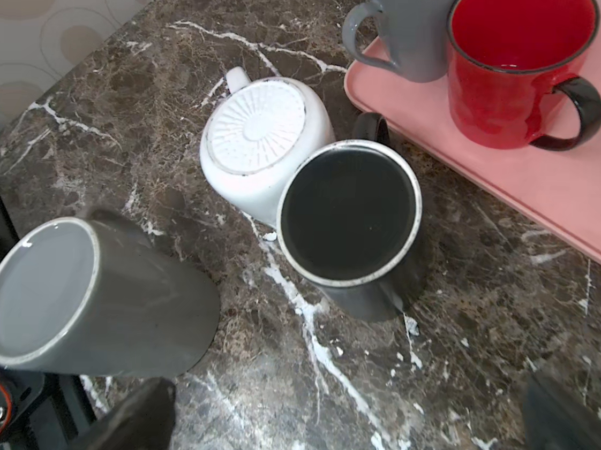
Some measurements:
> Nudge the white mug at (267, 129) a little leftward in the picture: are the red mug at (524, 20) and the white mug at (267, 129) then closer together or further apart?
further apart
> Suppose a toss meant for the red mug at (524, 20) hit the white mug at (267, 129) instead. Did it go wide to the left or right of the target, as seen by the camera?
left
